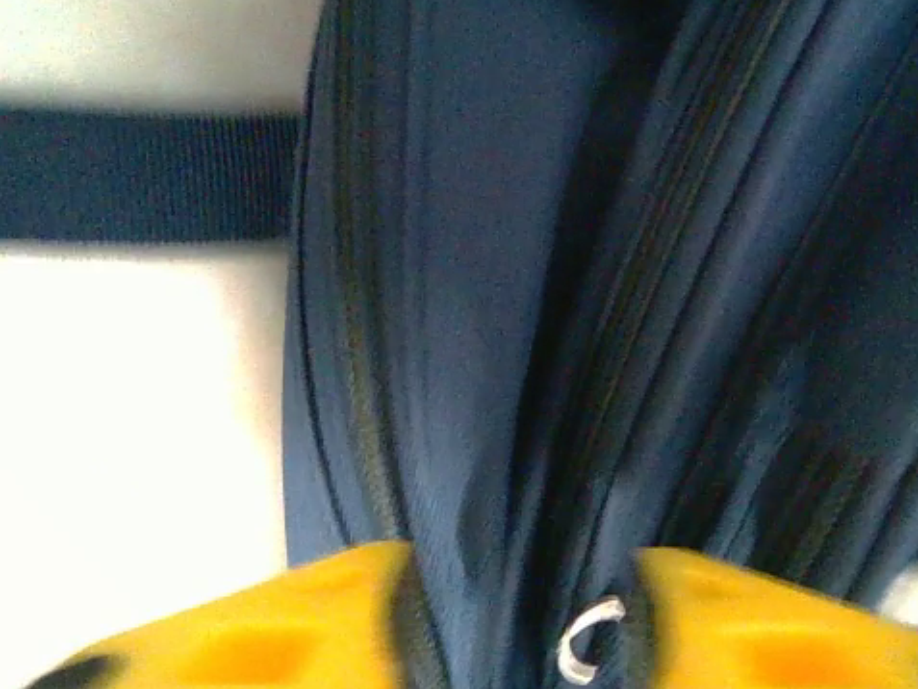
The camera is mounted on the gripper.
Relative to the TCP, is the strap seen at 62,176 off to the right? (yes/no)
Answer:
no
Is the gripper going to be short of the strap seen at 62,176 even after moving 9 cm in the direction it points? (yes/no)
Answer:
no
From the end effector's own viewpoint, up or down to point at the strap seen at 62,176?
Answer:
up
